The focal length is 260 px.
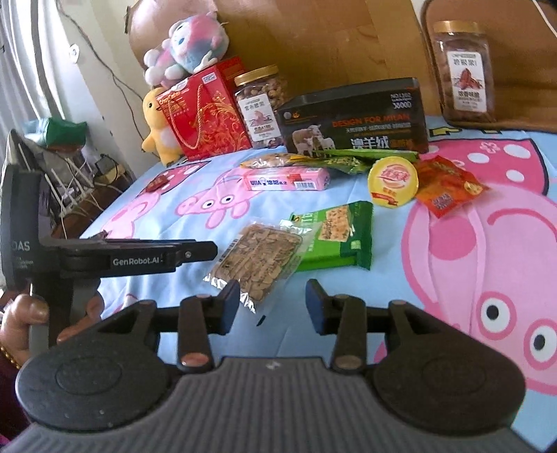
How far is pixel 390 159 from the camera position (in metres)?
0.205

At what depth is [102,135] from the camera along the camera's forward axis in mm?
754

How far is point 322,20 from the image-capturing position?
39.5cm

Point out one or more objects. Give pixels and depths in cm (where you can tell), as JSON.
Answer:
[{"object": "pink UHA candy box", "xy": [287, 181], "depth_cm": 30.6}, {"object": "orange sachet", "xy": [447, 186], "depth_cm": 19.2}, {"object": "clear seed-crisp packet", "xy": [259, 259]}, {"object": "green cracker pack", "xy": [336, 235], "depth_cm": 19.4}, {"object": "yellow-lidded jelly cup", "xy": [393, 181], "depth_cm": 21.0}, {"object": "black sheep-print box", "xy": [355, 120], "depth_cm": 29.4}]

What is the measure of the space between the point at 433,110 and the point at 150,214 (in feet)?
1.852

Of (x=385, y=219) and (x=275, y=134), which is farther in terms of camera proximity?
(x=275, y=134)

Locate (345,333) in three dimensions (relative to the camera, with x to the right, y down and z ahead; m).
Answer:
(0.021, 0.032, 0.068)

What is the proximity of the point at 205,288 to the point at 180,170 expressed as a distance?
17.10 inches

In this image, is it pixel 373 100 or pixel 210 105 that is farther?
pixel 210 105

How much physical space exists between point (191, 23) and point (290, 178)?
0.447 m

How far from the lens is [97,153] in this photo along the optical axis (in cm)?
84.0

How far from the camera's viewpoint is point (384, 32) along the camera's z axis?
359 mm

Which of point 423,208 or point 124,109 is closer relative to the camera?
point 423,208

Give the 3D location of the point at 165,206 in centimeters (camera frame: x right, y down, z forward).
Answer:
(-18.4, -3.0, 42.9)

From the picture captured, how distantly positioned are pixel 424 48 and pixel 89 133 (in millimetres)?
1087

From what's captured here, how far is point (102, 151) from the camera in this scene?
0.819 m

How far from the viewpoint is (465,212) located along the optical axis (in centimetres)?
17.6

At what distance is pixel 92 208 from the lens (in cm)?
71.7
